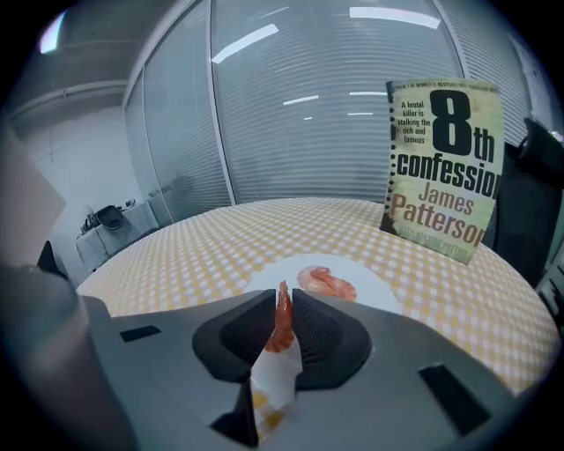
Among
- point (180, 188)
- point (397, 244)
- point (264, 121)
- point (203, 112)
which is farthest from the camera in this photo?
point (180, 188)

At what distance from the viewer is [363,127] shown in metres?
0.344

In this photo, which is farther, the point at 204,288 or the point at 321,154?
the point at 321,154

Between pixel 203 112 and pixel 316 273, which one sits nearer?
pixel 316 273

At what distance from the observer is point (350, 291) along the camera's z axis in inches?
4.67

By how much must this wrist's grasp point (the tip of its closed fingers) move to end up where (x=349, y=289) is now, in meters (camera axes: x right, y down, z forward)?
(0.075, 0.013, 0.014)

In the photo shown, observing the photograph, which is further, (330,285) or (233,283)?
(233,283)

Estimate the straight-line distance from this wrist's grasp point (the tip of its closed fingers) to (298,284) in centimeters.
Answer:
4.1

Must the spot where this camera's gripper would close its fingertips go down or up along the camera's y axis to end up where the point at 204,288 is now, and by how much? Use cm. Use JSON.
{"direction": "down", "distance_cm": 3.1}

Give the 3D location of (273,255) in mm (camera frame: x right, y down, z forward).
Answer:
(-14, 47, 198)

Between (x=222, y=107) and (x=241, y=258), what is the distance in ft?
2.349

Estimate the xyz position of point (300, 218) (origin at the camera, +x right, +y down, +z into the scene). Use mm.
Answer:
(42, -15, 307)

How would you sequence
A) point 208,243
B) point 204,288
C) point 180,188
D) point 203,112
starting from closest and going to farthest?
point 204,288
point 208,243
point 203,112
point 180,188

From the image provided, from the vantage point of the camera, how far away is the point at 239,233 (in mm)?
276

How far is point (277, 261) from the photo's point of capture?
187 mm

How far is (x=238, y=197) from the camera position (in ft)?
2.298

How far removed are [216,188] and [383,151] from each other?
2.702 ft

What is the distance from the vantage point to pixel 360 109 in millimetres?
319

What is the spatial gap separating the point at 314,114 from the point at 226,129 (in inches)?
16.28

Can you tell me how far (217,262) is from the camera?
0.196m

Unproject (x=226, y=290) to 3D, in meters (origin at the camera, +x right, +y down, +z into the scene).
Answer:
(-0.069, 0.081, 0.147)

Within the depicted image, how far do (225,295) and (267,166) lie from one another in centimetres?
53.1

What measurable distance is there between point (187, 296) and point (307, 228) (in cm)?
22.6

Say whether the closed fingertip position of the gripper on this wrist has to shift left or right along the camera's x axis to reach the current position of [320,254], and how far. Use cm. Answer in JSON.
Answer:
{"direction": "right", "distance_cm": 5.8}

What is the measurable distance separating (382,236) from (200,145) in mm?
910

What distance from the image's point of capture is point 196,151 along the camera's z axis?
656mm

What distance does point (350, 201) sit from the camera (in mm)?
377
